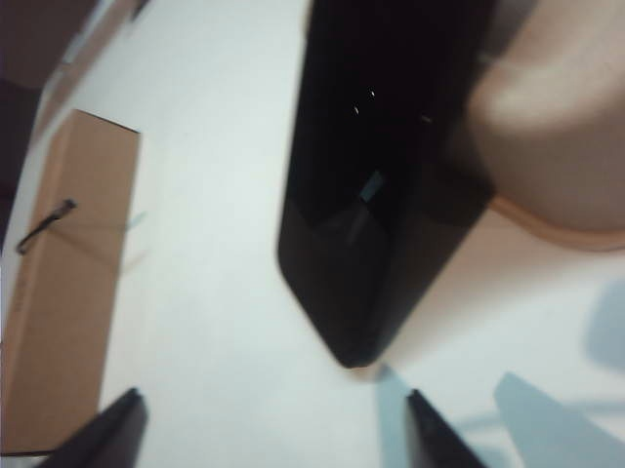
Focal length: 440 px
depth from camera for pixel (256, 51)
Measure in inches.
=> Approx. 12.9 in.
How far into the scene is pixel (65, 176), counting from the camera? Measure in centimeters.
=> Approx. 39.4 cm.
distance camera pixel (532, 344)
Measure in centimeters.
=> Approx. 14.1 cm.
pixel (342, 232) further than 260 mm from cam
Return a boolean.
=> False
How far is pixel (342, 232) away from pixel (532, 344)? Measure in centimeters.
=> Approx. 7.4 cm.
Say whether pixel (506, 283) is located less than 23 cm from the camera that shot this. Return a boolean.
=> True
